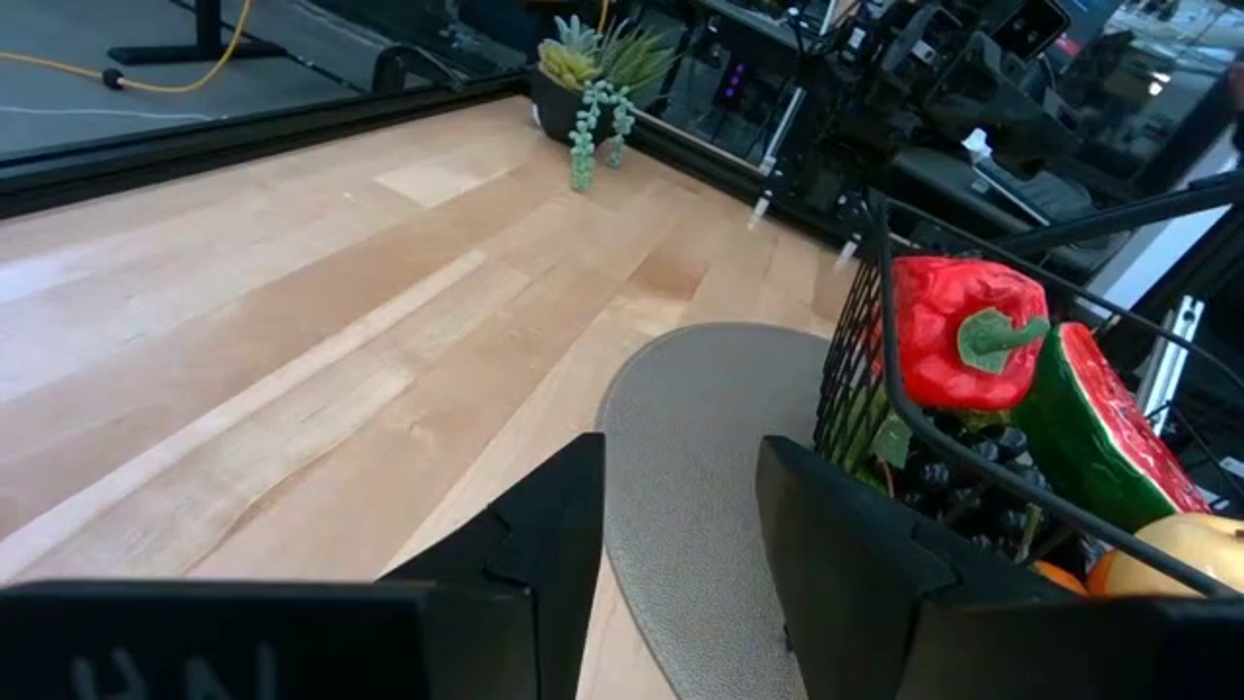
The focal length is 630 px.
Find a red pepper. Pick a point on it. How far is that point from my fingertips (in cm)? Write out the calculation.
Where the fingertips would meet: pixel (686, 467), depth ≈ 11.0 cm
Red pepper: pixel (968, 304), depth ≈ 27.5 cm
Ahead = object depth - fingertip depth = 27.5 - 11.0 = 16.5 cm
Right of the fingertips ≈ 13.9 cm
Down from the fingertips ≈ -4.2 cm
Distance = √(ahead² + right² + down²) = √(16.5² + 13.9² + (-4.2)²) = 22.0 cm
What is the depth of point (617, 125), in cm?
64.5
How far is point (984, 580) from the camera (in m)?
0.059
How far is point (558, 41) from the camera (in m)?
0.689
